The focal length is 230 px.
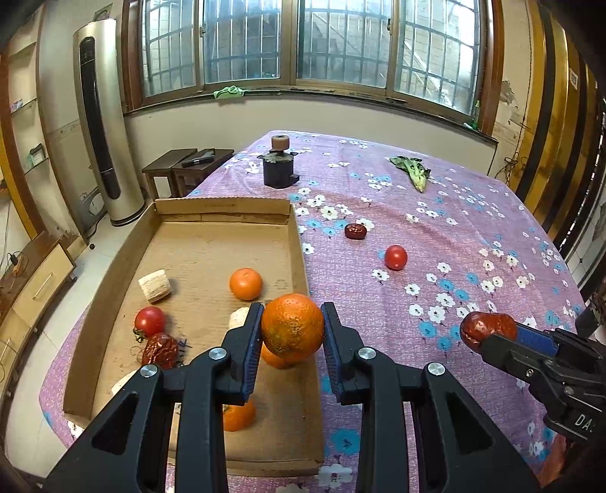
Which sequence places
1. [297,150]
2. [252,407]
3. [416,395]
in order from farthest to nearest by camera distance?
[297,150] > [252,407] > [416,395]

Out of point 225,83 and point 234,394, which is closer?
point 234,394

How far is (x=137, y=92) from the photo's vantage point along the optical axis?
1278 mm

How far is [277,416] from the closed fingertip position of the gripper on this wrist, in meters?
0.097

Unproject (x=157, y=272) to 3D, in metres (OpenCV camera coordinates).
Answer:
(-0.136, 0.024, 0.209)

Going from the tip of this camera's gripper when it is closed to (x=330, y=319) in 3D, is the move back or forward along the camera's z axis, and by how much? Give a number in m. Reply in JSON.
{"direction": "back", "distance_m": 0.028}

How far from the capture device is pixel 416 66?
986 millimetres

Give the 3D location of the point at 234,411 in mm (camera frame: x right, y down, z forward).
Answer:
(-38, 109, 125)

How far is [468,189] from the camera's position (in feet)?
1.604

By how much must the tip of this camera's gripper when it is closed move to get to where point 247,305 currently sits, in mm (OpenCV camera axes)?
(-43, 20, 92)

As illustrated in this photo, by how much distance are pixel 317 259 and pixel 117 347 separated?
24.8 centimetres

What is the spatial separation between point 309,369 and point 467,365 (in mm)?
172

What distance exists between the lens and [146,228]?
0.896 ft

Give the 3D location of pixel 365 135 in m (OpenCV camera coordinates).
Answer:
(0.430, -0.662, 1.203)

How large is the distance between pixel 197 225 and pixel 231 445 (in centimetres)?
27.5

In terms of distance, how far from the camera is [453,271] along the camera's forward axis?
265 mm

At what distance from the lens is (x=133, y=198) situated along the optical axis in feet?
5.156

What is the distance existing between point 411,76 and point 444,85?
249mm

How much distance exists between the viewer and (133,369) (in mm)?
154

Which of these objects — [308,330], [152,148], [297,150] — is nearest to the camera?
[308,330]

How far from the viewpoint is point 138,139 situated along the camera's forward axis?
1.477 m

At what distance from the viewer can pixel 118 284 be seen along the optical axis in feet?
0.671

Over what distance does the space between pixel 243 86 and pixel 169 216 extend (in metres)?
1.400

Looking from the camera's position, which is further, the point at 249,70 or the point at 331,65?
the point at 249,70

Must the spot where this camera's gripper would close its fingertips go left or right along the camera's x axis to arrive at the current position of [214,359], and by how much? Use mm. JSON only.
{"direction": "left", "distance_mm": 28}

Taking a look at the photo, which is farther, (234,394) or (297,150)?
(297,150)

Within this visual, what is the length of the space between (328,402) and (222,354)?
0.131m
